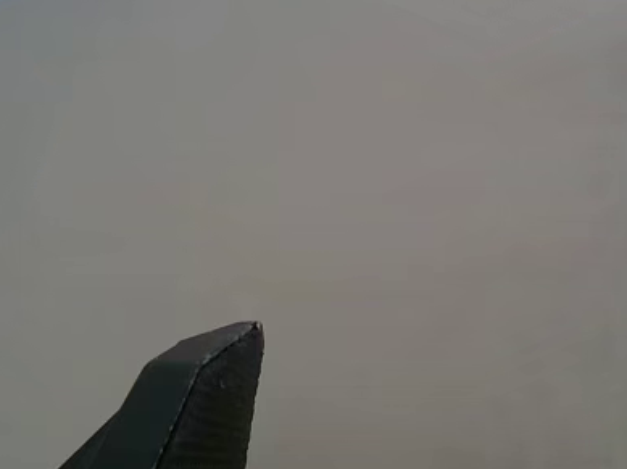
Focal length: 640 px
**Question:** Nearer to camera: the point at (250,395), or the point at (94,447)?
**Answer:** the point at (94,447)

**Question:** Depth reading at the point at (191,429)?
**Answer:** roughly 70 mm

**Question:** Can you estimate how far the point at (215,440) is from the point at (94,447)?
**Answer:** roughly 16 mm

